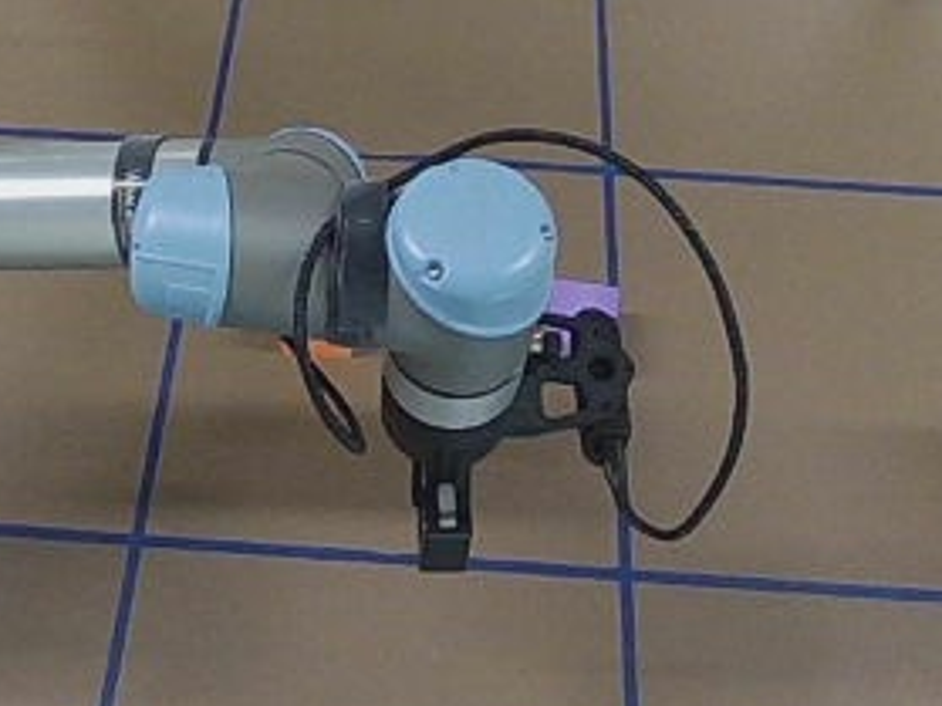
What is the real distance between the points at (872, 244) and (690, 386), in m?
0.25
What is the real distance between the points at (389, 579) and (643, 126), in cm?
53.0
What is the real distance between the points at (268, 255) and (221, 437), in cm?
55.1
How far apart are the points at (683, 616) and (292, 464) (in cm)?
33.9
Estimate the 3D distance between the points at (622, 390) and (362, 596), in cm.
41.4
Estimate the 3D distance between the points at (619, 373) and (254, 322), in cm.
21.6
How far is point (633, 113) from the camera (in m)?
1.28
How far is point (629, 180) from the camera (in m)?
1.23
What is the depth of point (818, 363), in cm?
111.6
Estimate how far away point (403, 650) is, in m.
0.97
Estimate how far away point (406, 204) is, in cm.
55.2
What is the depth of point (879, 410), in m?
1.09
